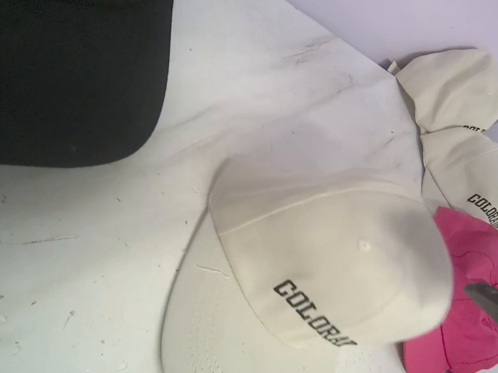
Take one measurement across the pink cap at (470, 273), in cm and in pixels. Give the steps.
Actual size ≈ 20.4 cm
Endpoints: (448, 370), (483, 221)
Size in the image = √((483 − 448)² + (370 − 221)²) = 153 px
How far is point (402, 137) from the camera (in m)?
0.464
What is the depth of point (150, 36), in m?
0.192
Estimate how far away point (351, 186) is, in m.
0.195
